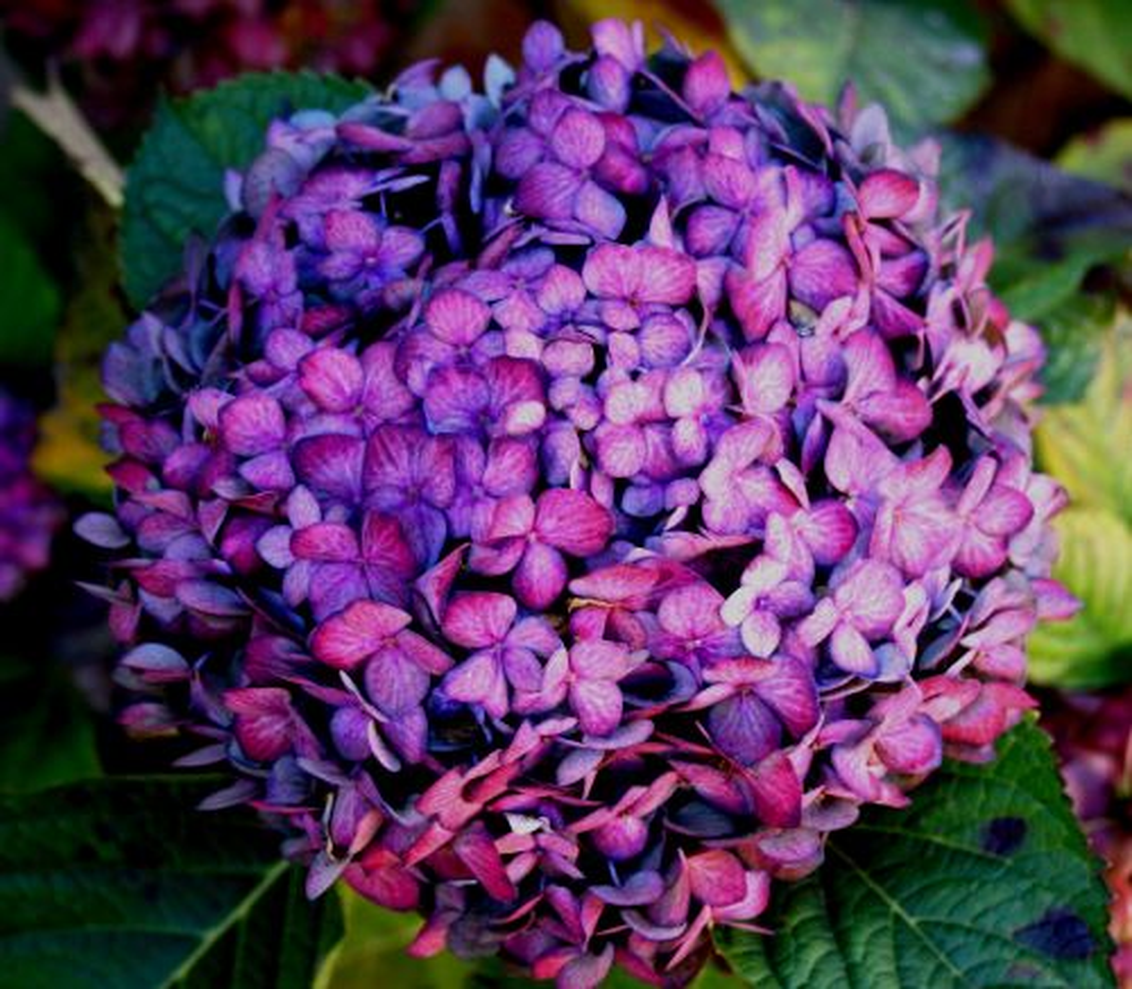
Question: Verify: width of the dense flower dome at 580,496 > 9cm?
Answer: Yes

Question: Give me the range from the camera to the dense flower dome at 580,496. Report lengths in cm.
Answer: Roughly 44.1cm from the viewpoint.

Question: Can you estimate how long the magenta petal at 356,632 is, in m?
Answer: around 0.017m

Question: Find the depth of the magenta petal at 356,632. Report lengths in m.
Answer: I'd estimate 0.440m.

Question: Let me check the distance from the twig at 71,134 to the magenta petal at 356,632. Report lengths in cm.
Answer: My estimate is 26.6cm.

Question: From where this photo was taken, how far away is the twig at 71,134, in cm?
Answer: 66.2cm.

